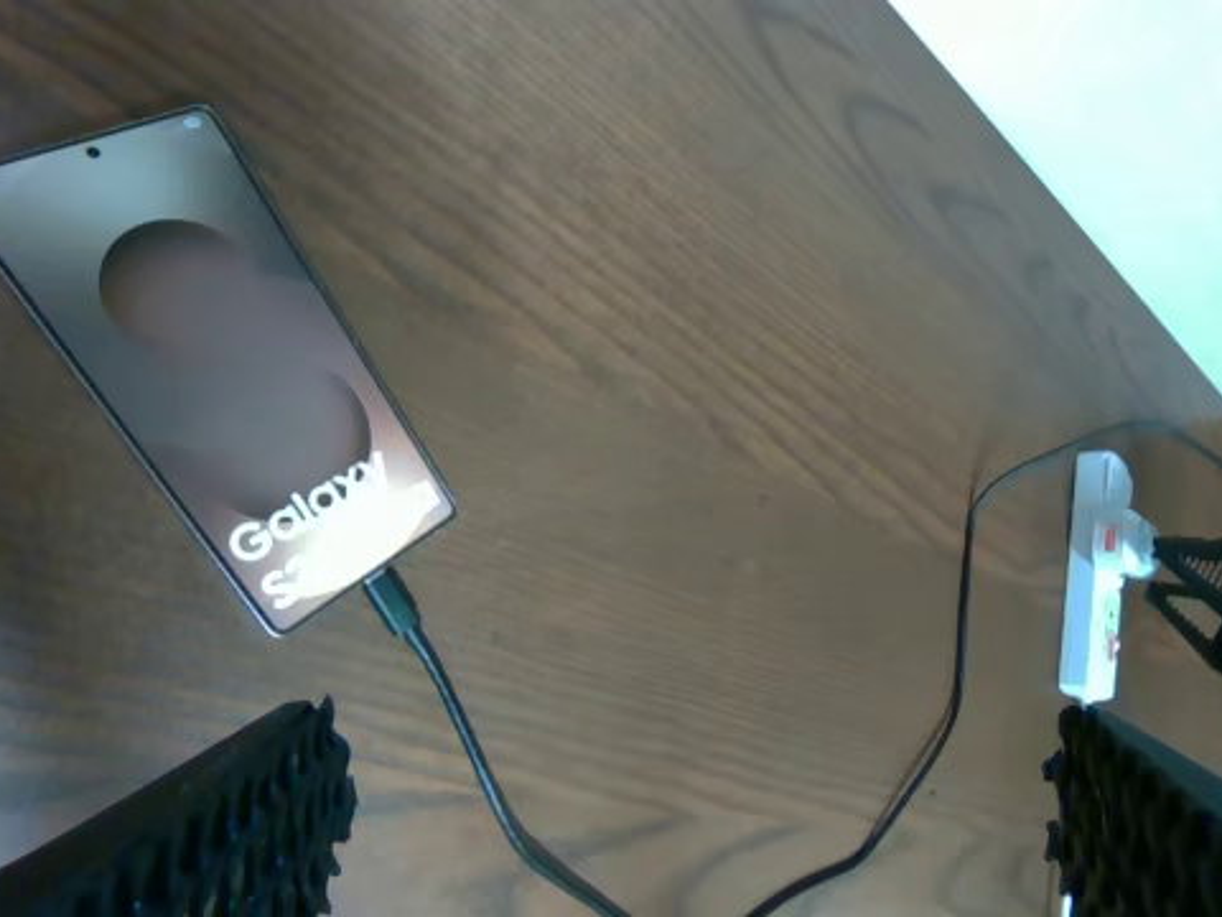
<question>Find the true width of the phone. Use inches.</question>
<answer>about 3.1 inches</answer>
